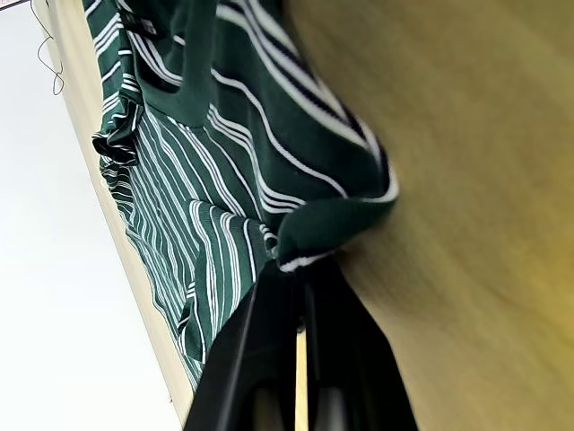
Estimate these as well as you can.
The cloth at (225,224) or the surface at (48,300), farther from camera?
surface at (48,300)
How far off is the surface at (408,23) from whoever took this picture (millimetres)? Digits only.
66
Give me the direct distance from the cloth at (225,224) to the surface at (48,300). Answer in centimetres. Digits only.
85.5
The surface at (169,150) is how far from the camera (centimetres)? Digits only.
18.5
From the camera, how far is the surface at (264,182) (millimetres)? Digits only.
90
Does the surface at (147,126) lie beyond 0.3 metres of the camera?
Nope
